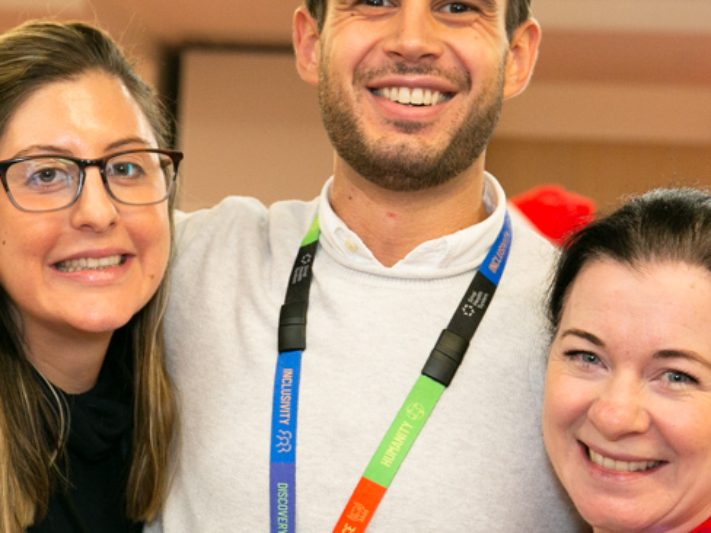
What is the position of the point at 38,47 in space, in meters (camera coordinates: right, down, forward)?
(-0.47, -0.33, 1.65)

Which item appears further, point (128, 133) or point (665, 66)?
point (665, 66)

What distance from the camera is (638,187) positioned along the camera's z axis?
340 inches

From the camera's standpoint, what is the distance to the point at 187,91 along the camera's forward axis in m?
8.43

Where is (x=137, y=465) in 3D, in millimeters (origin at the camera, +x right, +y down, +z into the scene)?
(-341, 311, 1717)

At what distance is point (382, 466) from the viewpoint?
1.60 meters

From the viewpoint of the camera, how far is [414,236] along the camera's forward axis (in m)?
1.86

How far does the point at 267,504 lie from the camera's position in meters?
1.64

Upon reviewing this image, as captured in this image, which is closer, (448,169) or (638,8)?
(448,169)

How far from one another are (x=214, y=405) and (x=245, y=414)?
0.06 meters

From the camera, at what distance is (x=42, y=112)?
1.63 m

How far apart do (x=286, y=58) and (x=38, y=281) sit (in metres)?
6.91

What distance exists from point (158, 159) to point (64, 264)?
23cm

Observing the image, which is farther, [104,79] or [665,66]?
[665,66]

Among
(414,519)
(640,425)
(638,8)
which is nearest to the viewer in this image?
(640,425)

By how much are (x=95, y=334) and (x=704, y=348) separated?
935 millimetres

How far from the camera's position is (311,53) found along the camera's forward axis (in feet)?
6.72

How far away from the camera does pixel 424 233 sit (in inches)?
73.0

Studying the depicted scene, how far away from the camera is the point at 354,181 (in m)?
1.88

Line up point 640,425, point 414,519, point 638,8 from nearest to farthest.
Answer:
point 640,425 < point 414,519 < point 638,8

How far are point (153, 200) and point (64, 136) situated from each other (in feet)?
0.55

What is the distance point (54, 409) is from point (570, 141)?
25.2 feet

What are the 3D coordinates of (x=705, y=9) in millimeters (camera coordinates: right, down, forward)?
(2210, -1621, 6918)
